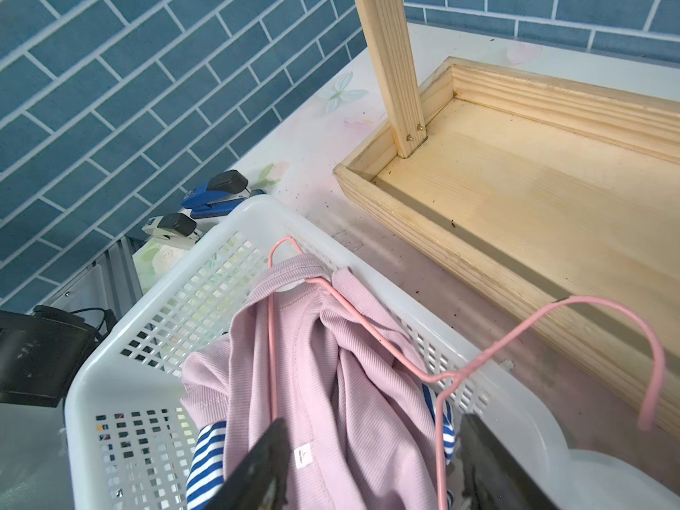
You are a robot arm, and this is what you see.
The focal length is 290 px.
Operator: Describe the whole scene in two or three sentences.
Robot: A white plastic basket holds a pink ribbed garment on a pink hanger, along with some blue and white striped fabric. A light wooden frame or tray with an upright post sits to the right, and two stapler-like objects, one blue and one white, lie behind the basket. The background is a wall with a blue brick-tile pattern.
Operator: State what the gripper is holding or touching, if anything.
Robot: The gripper's two dark fingers are open and don't appear to be holding anything.
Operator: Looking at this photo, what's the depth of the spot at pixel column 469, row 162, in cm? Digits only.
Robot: 36.7
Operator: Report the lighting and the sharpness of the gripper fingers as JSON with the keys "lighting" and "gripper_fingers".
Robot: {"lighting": "bright and fairly even", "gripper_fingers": "blurry"}
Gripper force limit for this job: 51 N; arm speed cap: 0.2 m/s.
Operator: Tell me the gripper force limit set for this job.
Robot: 51 N
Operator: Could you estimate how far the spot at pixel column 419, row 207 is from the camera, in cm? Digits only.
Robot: 36.1
